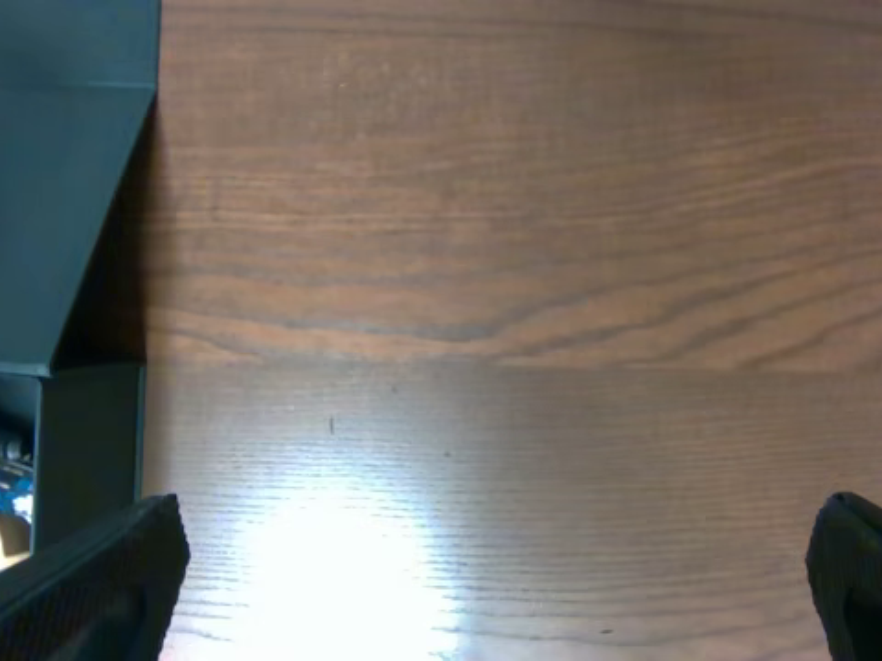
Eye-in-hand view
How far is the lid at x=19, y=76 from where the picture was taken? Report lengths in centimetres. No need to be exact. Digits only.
36
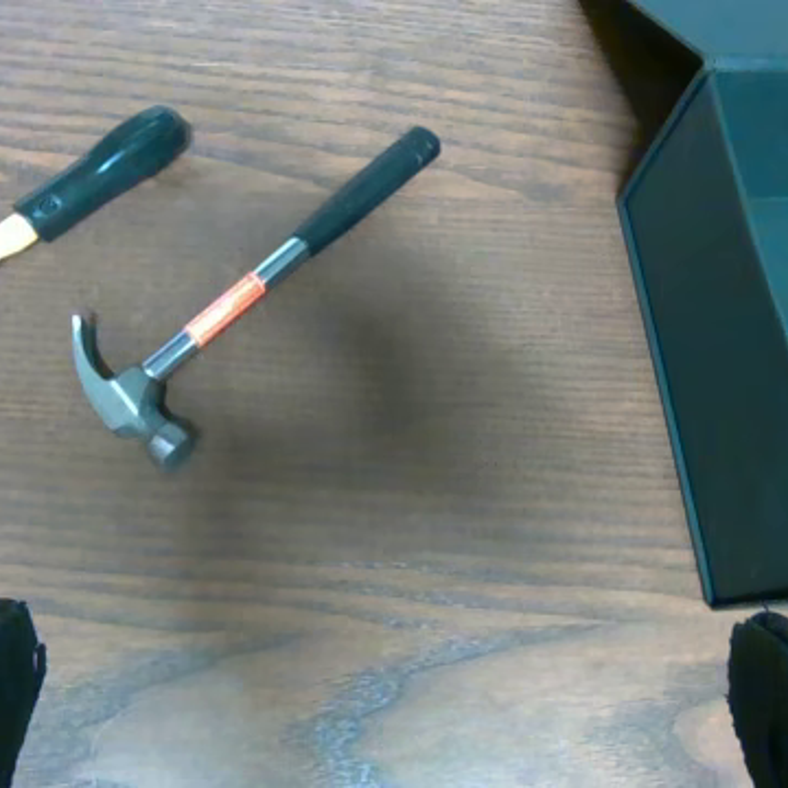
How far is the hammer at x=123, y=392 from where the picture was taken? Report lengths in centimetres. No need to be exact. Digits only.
25
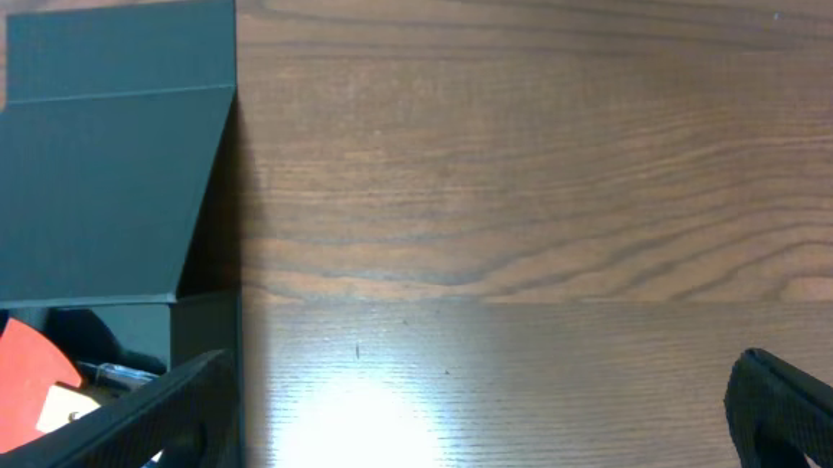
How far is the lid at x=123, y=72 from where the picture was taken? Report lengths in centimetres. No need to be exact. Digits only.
39
